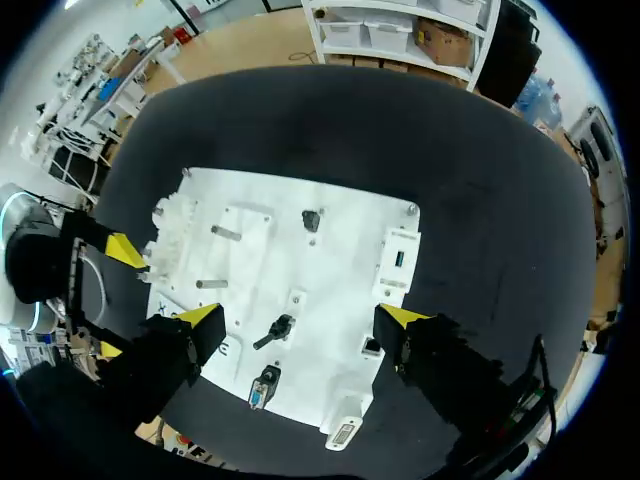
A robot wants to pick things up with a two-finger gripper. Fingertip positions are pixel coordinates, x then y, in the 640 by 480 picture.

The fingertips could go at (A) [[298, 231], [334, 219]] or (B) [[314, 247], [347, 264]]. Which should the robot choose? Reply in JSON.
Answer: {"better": "A", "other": "misses"}

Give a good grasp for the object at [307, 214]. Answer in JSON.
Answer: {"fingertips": [[299, 219], [331, 233]]}

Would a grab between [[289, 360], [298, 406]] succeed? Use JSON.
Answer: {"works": false, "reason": "slips"}

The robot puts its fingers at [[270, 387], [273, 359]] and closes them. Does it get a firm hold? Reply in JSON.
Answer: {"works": false, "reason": "finger_hits_object"}

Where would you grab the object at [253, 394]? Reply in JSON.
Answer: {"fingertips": [[252, 377], [289, 389]]}

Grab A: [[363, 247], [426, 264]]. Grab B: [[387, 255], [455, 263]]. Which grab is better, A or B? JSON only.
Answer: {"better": "A", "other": "finger_hits_object"}

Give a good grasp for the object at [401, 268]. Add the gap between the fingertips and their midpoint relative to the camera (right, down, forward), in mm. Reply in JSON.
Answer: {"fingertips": [[365, 254], [421, 267]], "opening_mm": 52, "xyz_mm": [73, 23, 170]}

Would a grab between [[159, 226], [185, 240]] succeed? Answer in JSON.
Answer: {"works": true}

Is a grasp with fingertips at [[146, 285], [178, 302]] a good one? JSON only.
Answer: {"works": false, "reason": "slips"}

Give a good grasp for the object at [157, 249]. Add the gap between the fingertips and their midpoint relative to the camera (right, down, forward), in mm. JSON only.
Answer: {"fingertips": [[156, 234], [177, 279]], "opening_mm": 75, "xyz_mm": [-177, 26, 216]}

